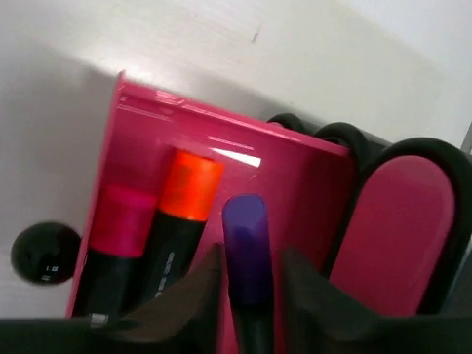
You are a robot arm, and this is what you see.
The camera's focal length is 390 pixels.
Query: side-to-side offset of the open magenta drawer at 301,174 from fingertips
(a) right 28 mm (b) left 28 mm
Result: (a) right 28 mm
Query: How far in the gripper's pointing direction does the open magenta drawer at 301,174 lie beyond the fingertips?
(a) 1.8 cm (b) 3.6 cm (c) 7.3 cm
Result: (c) 7.3 cm
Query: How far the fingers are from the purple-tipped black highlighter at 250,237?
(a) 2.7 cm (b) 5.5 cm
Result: (a) 2.7 cm
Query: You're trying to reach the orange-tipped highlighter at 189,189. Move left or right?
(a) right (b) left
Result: (b) left
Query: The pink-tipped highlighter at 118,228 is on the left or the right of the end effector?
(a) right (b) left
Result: (b) left
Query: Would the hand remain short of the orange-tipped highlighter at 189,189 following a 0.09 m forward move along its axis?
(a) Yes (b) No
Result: (b) No
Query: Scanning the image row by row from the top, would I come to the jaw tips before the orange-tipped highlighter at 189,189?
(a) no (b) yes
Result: (a) no
